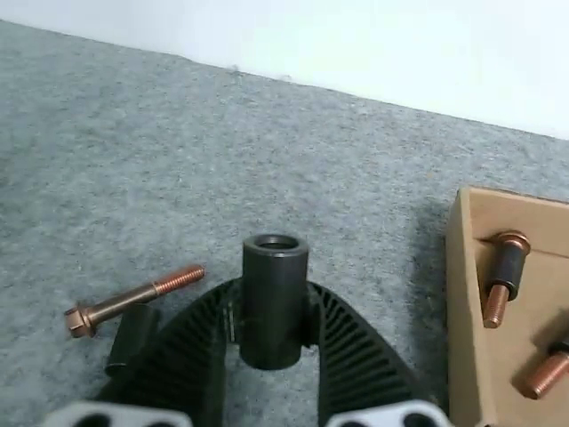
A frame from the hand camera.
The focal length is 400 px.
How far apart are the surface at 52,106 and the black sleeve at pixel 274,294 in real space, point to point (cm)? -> Around 36.9 cm, point to point.
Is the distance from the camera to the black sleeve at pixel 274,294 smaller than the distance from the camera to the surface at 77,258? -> yes
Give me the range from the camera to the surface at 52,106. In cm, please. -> The camera is 37.9 cm from the surface at 52,106.
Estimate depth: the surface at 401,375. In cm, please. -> Depth: 8.5 cm.
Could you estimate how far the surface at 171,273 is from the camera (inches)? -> I'd estimate 9.5 in.
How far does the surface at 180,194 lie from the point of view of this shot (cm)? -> Depth: 29.6 cm.
